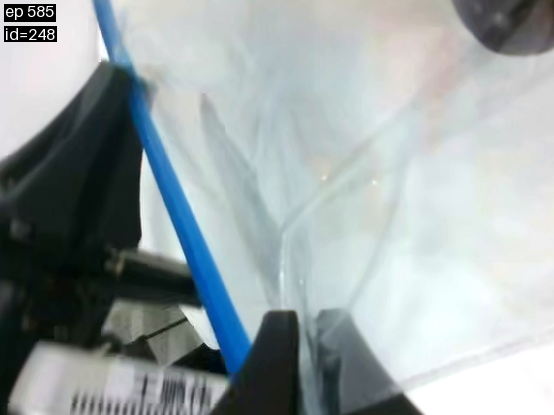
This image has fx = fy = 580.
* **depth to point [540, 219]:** 8.6 inches
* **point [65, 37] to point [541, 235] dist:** 31.6 inches
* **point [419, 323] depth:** 10.4 inches
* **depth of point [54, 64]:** 34.5 inches
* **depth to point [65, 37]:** 33.9 inches
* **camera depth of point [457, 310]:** 9.9 inches
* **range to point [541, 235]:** 8.6 inches
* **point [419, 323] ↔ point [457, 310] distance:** 0.8 inches
